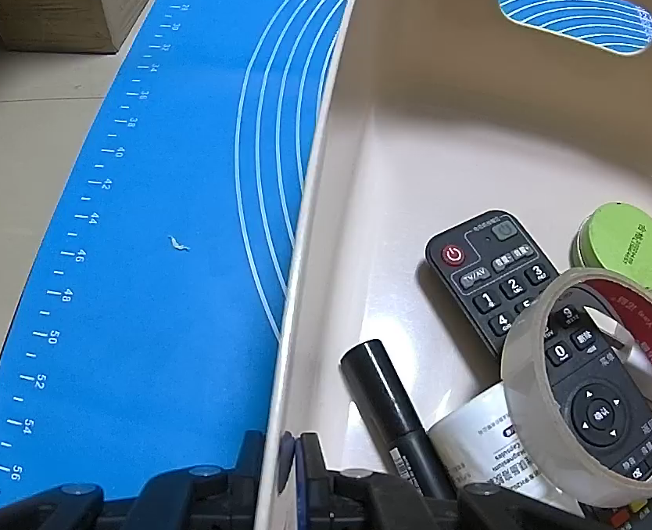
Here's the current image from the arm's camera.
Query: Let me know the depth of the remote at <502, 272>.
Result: 0.239 meters
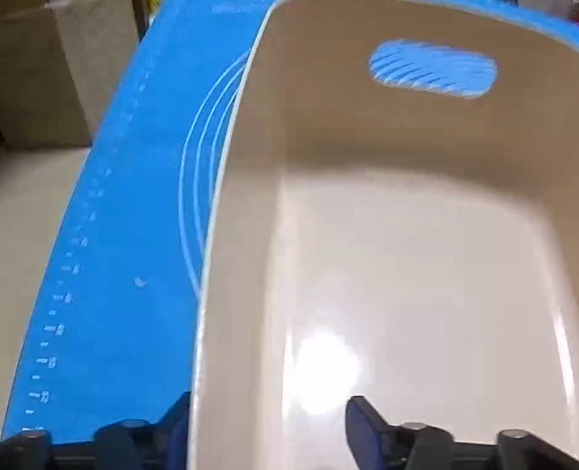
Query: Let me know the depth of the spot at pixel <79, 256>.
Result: 0.268 meters
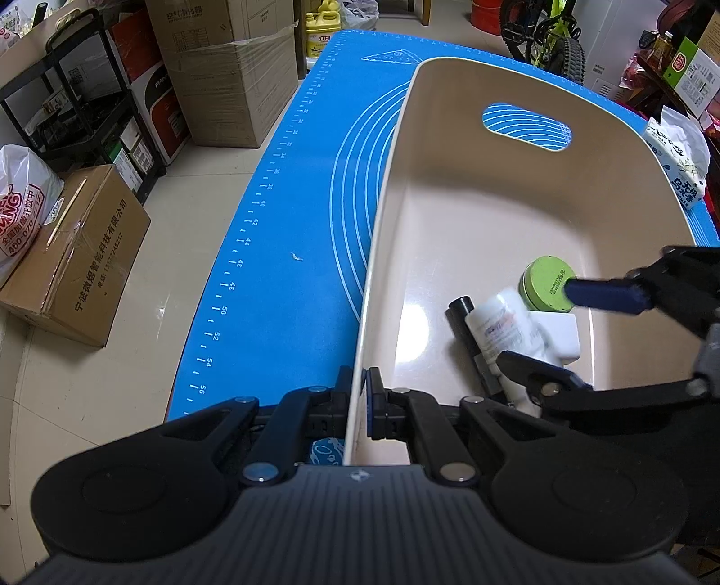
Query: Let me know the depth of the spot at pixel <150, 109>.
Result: 0.724 meters
